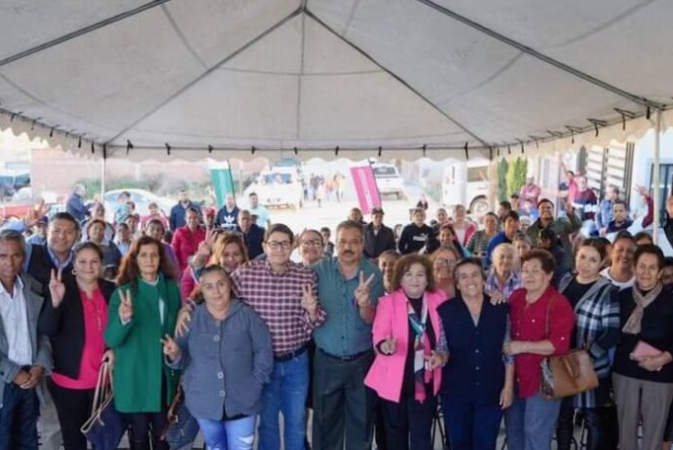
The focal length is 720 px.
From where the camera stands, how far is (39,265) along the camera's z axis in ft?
13.3

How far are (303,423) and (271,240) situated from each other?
108 centimetres

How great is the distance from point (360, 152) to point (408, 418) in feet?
21.7

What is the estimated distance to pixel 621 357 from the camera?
12.6 ft

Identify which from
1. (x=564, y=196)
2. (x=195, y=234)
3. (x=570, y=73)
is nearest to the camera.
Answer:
(x=570, y=73)

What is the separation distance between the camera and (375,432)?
4545mm

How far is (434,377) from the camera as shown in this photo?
3676mm

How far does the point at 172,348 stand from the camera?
367 cm

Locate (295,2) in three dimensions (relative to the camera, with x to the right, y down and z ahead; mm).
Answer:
(-294, -1621, 5404)

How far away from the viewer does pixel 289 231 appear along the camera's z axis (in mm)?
3923

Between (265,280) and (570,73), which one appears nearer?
(265,280)

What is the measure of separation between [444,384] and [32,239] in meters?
3.97

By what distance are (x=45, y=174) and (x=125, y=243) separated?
17.0m

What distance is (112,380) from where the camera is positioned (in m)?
3.73

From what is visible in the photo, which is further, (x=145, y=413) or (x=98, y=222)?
(x=98, y=222)

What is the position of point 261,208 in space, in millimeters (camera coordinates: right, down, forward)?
(-1475, -311, 14310)

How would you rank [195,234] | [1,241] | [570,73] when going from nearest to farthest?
1. [1,241]
2. [570,73]
3. [195,234]

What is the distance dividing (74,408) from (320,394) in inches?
50.4

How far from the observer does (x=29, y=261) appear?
4.03 m

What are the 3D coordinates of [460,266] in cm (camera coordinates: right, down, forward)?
(64, 22, 368)

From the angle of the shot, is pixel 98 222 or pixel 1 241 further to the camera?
pixel 98 222

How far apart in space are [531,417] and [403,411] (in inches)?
27.8

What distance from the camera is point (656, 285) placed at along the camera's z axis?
3.79 m
